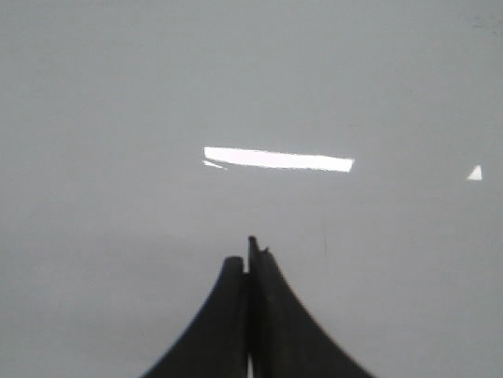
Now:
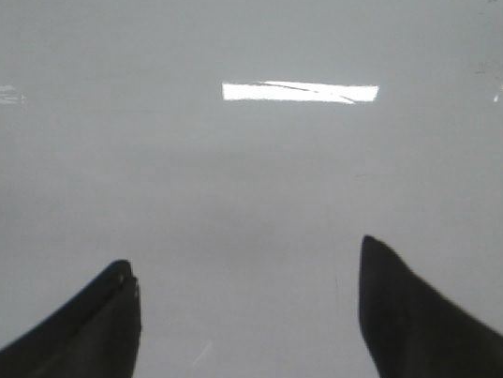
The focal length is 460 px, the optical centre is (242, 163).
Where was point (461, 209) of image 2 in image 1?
[457, 165]
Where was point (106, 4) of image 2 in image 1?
out of view
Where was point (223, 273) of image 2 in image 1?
[196, 226]
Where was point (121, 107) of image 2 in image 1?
[97, 38]
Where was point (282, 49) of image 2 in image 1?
out of view
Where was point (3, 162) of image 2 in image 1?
out of view
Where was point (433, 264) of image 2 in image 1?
[428, 224]
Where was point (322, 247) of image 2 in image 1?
[308, 201]
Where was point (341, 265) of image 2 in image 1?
[328, 223]
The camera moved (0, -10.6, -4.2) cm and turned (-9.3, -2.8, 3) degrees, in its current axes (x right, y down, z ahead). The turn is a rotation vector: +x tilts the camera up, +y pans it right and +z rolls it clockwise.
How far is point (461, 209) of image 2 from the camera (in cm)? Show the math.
Same point in image 1: (457, 165)
Lens distortion: small
Corrected for the turn = (457, 165) rotated by (9.3, 2.8, -3) degrees = (486, 76)
Disparity in y = 76 - 209 = -133 px
Pixels from centre = 76 - 163 = -87 px
Depth = (focal length * move down - pixels from centre * move ahead) / disparity = (460 * (-10.6) - (-87) * (-4.2)) / (-133) = (-4876 - 365.4) / (-133) = -5241.4 / (-133) = 39.4 cm
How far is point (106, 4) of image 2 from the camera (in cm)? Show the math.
Same point in image 1: out of view, so can't triangulate
Depth ~ 39.5 cm
